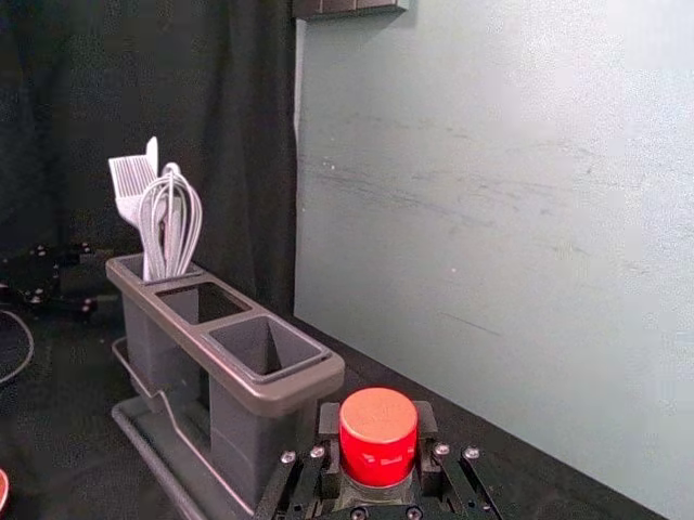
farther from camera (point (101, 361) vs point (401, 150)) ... point (401, 150)
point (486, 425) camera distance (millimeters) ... 453
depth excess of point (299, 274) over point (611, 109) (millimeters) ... 509
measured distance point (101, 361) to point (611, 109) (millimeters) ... 725
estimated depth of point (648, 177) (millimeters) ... 565
